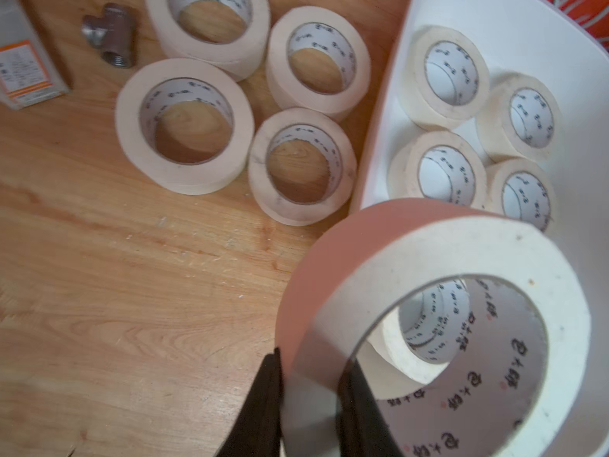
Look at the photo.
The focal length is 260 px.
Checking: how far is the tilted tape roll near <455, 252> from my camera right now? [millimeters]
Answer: I'd say 79 millimeters.
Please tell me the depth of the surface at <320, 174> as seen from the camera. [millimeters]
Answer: Estimated at 305 millimeters.
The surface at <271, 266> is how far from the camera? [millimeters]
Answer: About 282 millimeters from the camera.
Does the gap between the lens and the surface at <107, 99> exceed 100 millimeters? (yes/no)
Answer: Yes.
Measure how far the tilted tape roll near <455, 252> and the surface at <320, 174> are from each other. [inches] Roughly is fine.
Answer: roughly 9 inches
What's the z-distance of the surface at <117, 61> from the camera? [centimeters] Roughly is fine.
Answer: About 25 centimeters from the camera.
